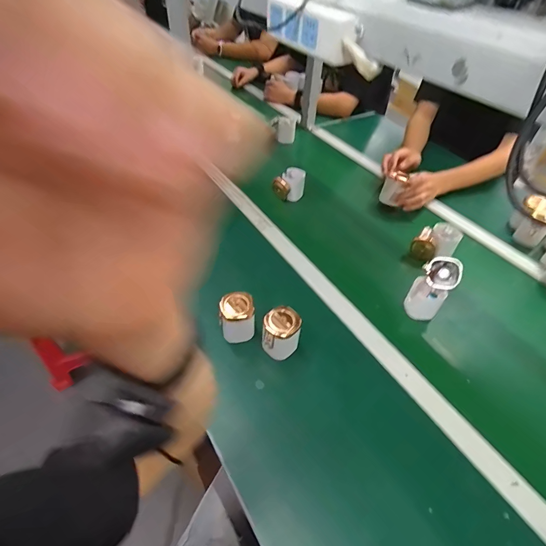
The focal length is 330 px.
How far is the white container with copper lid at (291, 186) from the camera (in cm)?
87.5
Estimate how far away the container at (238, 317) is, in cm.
56.9
